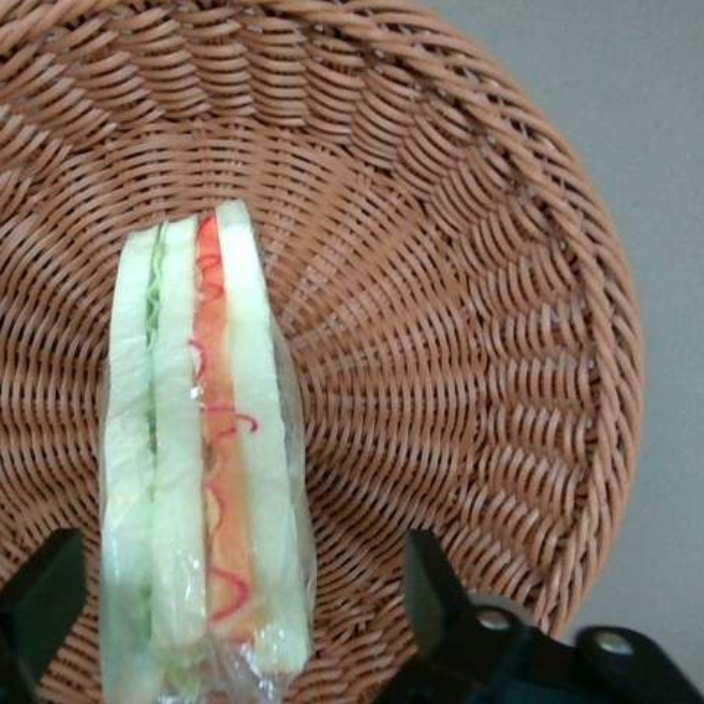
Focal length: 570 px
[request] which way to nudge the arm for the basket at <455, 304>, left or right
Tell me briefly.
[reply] Right, that's it.
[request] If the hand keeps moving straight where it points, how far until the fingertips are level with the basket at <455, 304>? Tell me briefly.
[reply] 7.6 centimeters forward.
